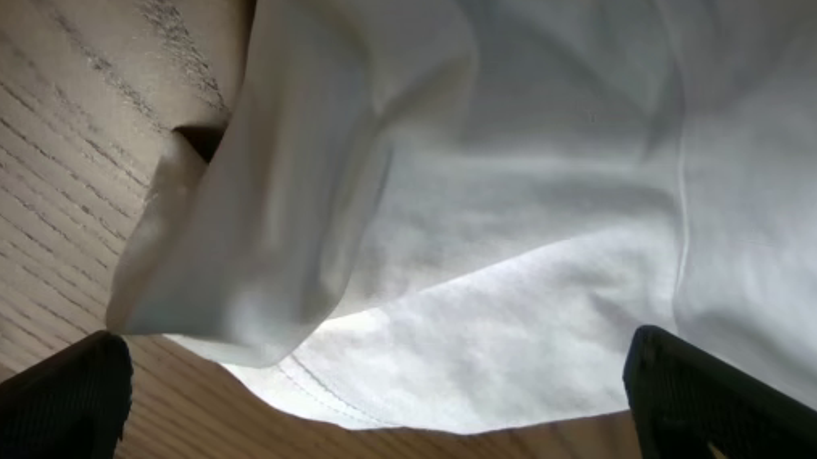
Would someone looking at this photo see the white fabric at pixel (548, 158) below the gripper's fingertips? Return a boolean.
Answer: false
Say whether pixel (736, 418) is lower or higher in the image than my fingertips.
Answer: lower
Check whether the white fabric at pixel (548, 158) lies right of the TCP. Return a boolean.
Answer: true
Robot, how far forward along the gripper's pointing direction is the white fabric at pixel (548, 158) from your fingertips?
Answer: 4.8cm
